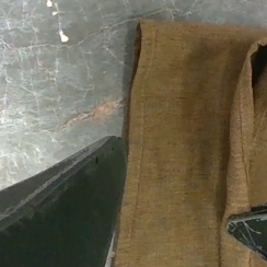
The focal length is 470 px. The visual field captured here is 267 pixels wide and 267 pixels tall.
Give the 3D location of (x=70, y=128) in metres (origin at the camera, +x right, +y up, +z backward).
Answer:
(-0.041, 0.004, -0.350)

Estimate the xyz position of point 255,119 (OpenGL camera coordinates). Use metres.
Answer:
(0.092, 0.010, -0.356)

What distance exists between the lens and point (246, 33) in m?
0.361

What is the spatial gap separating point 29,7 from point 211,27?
0.416 feet

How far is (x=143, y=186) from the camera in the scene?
36.1 centimetres

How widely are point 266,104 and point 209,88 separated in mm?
47

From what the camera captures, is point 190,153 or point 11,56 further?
point 190,153

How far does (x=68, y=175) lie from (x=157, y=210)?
10.05 inches

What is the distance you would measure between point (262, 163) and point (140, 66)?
0.125 meters

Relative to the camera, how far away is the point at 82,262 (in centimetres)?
12.3

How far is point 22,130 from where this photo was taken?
13.59 inches

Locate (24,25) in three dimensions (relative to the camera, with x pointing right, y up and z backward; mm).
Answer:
(-70, 72, -339)

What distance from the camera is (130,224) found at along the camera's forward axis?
0.361 metres

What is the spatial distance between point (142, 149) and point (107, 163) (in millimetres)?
221

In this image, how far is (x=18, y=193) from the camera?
0.357 ft

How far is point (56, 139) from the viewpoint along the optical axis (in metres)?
0.350

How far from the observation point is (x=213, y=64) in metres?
0.359

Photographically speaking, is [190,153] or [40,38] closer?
[40,38]

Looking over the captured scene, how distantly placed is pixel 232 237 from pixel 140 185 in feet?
0.260

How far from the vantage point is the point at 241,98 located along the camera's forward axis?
338 millimetres
